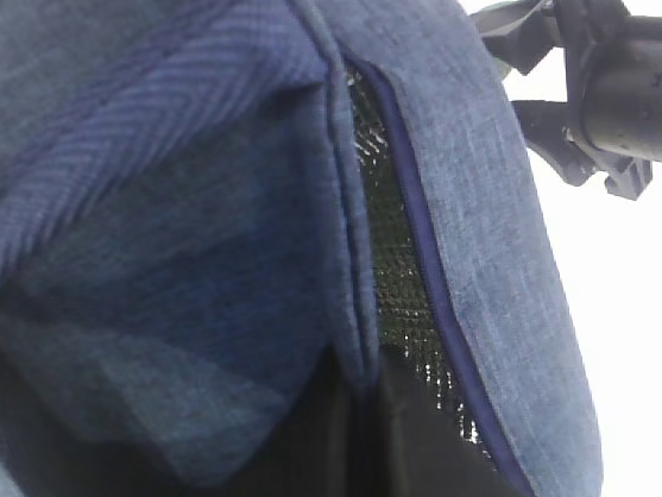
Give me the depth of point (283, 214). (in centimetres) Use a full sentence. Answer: Measured from the camera, point (283, 214) is 10.0 centimetres away.
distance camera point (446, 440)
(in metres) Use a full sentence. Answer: Point (446, 440) has a depth from the camera of 0.082 metres.
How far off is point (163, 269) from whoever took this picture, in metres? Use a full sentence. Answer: From where the picture was taken, point (163, 269) is about 0.099 metres away.
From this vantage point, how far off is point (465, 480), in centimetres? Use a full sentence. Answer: The z-distance from the camera to point (465, 480) is 7.2 centimetres.
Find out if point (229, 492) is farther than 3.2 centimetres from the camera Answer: Yes
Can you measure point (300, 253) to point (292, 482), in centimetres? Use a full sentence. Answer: Measured point to point, point (300, 253) and point (292, 482) are 4.0 centimetres apart.
